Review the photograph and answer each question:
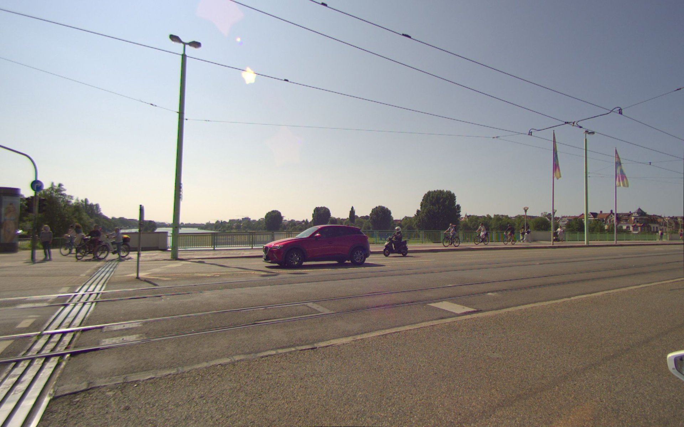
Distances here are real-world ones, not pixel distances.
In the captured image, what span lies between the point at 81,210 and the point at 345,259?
44.8 m

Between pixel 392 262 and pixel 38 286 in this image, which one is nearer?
pixel 38 286

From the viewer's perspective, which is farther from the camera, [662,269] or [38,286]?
[662,269]

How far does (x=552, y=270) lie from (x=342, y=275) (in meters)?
6.41

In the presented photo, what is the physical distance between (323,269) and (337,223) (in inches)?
117

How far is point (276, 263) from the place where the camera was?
507 inches

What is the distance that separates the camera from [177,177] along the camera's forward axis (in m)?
17.6

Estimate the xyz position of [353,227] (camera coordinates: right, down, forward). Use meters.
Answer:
(0.33, 0.41, 13.74)

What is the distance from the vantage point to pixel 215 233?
22447 mm

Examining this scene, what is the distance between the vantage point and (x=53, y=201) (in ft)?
137

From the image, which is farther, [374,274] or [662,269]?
[662,269]

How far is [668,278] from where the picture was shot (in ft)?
30.9

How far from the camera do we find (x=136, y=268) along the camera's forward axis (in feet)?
36.9

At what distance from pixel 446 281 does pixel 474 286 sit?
910 millimetres

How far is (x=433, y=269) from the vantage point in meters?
10.6

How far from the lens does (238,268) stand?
11304 millimetres

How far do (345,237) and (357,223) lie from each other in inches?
38.5

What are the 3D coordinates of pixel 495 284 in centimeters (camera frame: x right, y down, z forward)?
(347, 152, 808)

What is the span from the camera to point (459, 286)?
25.9ft

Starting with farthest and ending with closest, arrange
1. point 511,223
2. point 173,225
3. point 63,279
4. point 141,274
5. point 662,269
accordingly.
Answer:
point 511,223 > point 173,225 > point 662,269 > point 141,274 > point 63,279

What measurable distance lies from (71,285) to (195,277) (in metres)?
2.59

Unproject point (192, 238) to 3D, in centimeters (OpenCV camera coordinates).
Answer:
(-960, 136, 2219)

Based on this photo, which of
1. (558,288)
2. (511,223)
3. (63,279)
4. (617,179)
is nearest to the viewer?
(558,288)
